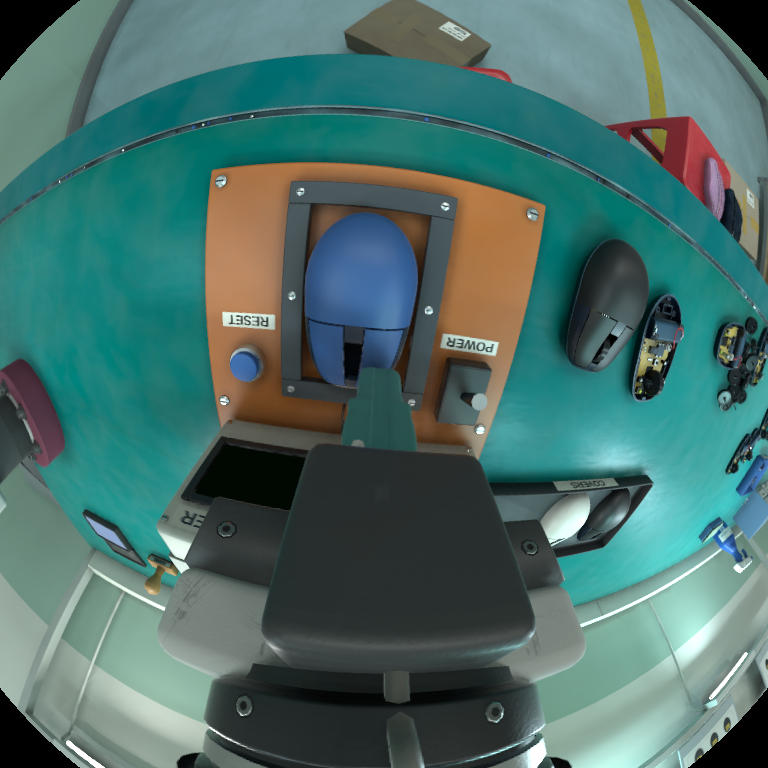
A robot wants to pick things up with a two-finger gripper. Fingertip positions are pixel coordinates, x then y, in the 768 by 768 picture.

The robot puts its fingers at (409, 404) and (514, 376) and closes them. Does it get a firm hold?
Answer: Yes

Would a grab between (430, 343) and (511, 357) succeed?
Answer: No

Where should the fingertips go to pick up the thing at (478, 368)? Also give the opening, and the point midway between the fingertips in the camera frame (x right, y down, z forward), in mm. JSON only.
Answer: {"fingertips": [[425, 390], [497, 398]], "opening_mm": 52, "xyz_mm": [53, 7, 194]}

